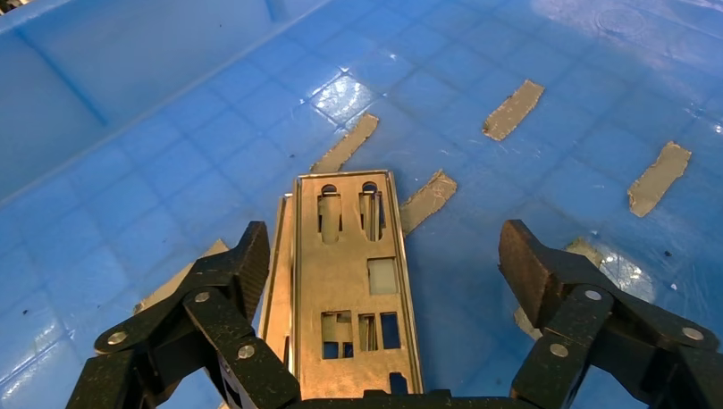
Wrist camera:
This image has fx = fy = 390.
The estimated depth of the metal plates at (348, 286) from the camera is 16 cm.
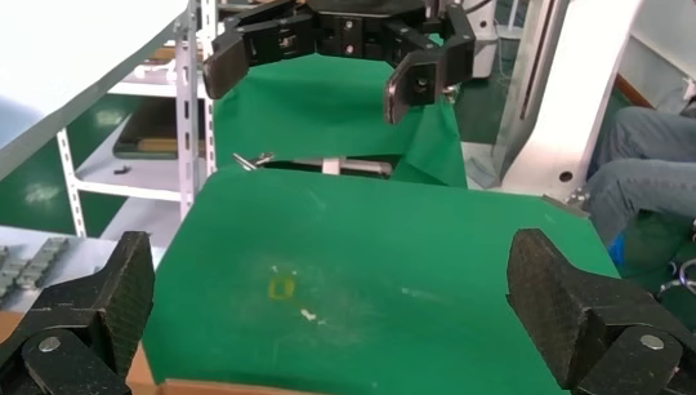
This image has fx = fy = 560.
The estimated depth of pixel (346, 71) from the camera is 138 cm.
